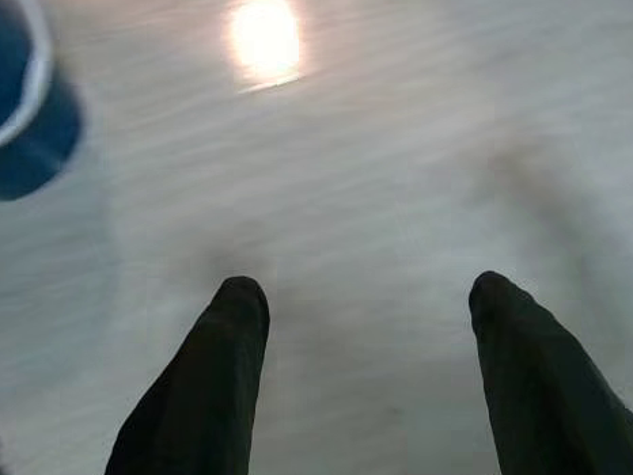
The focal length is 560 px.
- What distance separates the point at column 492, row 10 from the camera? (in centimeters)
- around 85.6 centimetres
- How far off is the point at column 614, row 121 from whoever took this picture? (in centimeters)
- around 81.6 centimetres
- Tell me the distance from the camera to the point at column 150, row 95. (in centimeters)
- around 82.9 centimetres
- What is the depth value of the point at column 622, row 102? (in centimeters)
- around 82.1 centimetres
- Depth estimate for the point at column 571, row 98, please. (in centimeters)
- around 82.2 centimetres
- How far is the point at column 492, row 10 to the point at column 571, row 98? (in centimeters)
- around 18.6 centimetres
